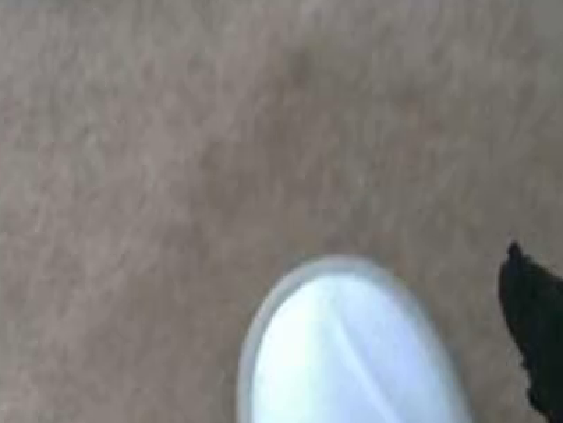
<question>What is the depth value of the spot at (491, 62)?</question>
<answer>Close to 41.6 cm.</answer>
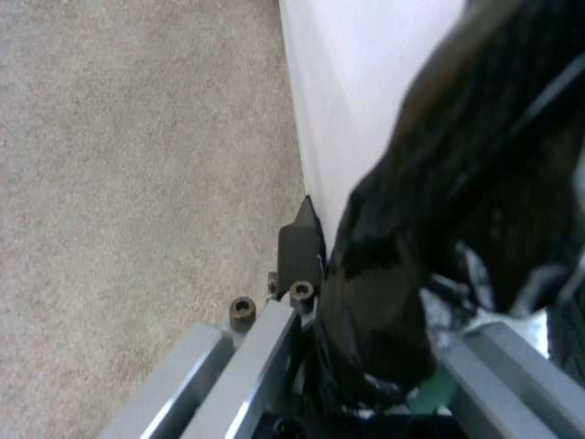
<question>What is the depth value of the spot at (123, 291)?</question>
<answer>Close to 30.7 cm.</answer>
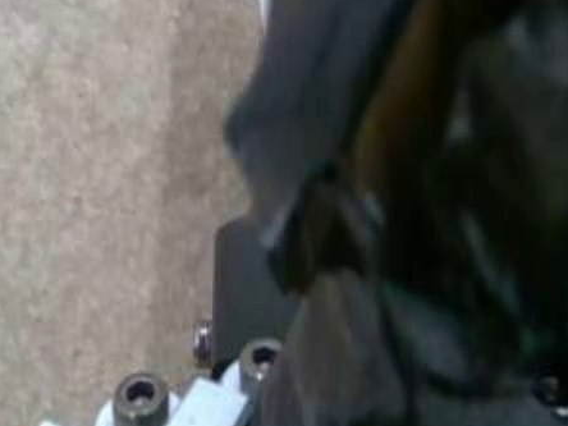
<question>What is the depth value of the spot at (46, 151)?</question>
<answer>Close to 26.7 cm.</answer>
